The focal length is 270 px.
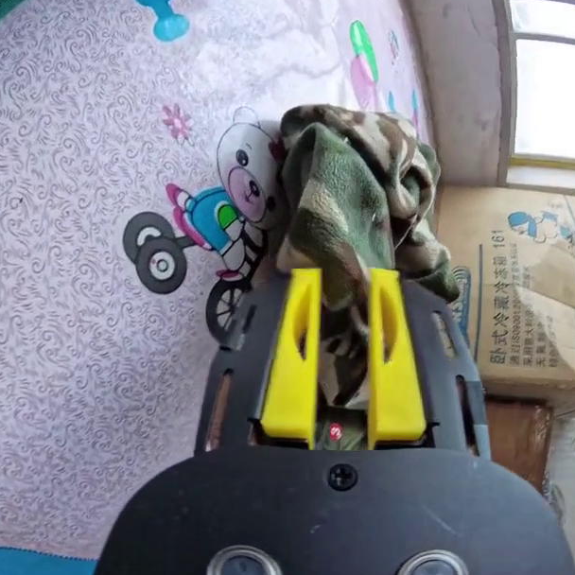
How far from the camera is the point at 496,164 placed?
1.139 meters

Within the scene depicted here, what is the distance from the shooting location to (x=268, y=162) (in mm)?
230

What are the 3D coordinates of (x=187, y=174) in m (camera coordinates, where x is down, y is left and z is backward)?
(-0.076, 0.070, -0.168)

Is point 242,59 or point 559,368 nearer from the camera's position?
point 242,59

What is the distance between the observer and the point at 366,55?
385 millimetres

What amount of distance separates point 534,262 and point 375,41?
1.056m

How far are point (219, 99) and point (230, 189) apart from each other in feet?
0.238

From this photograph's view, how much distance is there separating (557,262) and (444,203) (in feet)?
2.269

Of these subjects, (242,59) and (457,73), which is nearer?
(242,59)

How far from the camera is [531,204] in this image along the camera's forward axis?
38.74 inches

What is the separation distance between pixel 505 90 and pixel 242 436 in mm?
1619

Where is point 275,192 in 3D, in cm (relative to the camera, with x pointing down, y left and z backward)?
(-9.0, 1.3, -24.4)

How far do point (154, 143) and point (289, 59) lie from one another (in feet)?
0.635

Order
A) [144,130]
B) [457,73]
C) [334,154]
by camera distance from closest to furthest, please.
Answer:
1. [144,130]
2. [334,154]
3. [457,73]

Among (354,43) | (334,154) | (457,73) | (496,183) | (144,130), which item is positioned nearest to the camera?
(144,130)

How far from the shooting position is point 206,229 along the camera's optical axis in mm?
189

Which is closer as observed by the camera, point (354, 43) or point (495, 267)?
point (354, 43)

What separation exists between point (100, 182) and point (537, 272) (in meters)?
1.312

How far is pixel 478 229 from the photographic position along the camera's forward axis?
1043 millimetres

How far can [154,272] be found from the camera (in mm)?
161

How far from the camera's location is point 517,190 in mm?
1096

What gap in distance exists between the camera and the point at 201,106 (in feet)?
0.538

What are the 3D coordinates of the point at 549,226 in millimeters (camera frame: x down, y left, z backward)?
(-293, -1269, -867)
